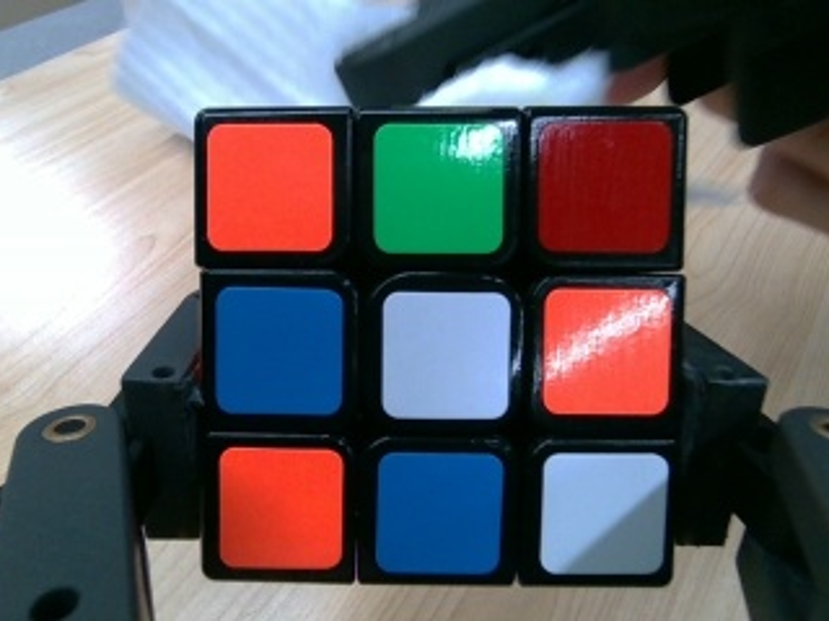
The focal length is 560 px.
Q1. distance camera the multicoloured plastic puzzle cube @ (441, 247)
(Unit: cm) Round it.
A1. 7

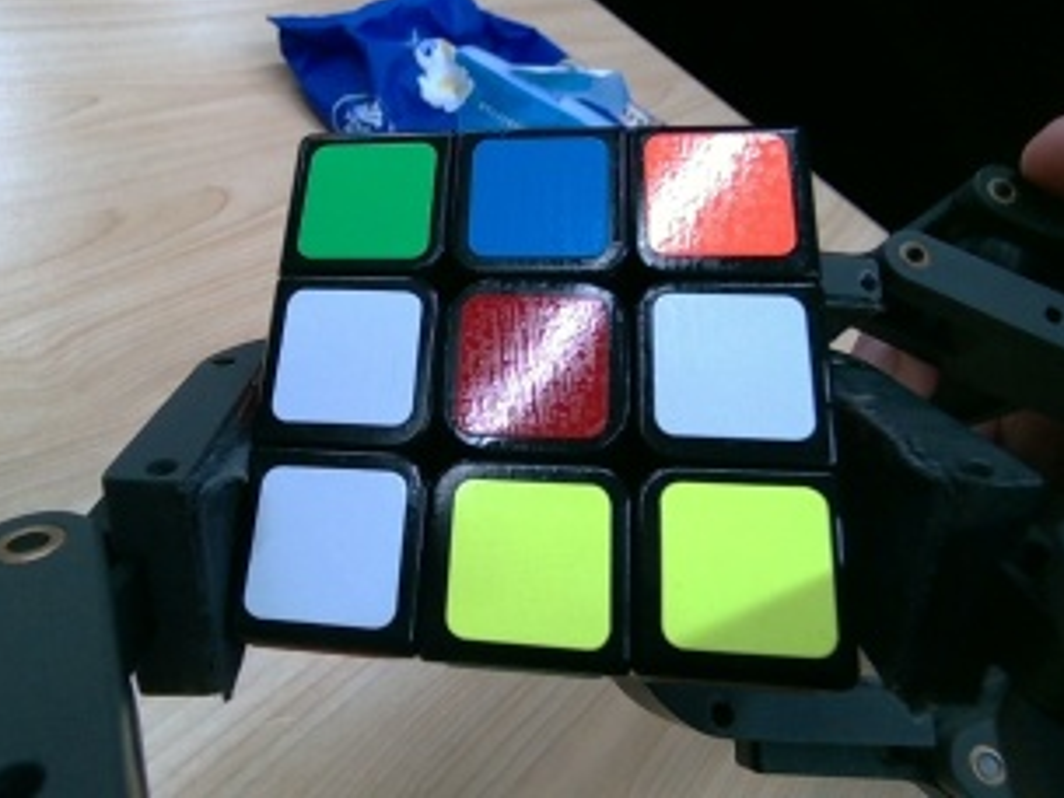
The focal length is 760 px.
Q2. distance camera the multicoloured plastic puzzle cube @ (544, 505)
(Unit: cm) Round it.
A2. 8

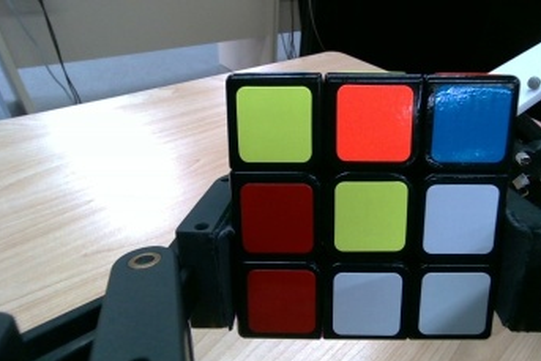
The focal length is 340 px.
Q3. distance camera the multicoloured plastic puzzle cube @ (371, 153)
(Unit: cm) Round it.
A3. 8

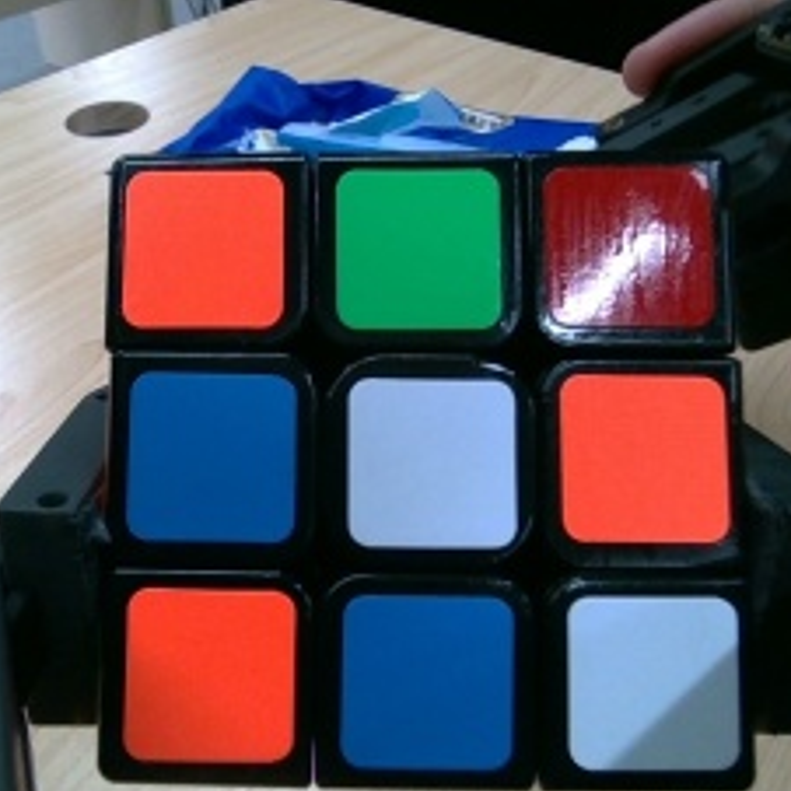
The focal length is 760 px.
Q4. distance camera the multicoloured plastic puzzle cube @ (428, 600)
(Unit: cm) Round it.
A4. 8

